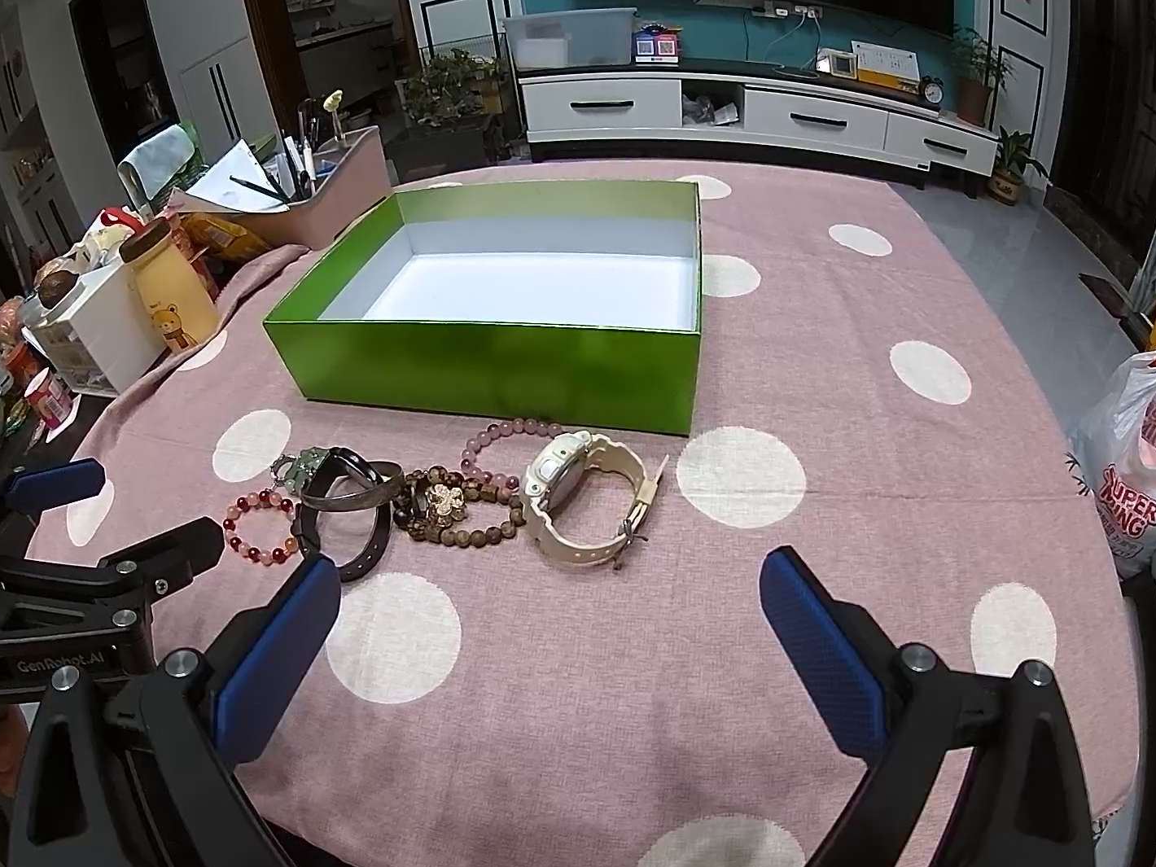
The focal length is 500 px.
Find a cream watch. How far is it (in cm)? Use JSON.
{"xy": [553, 475], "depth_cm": 22.7}
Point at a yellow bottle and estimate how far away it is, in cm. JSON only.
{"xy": [173, 295], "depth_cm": 38.7}
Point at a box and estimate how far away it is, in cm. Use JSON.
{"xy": [526, 299], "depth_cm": 39.2}
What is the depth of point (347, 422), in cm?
32.2
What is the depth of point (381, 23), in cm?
284.2
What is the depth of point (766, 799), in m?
0.143
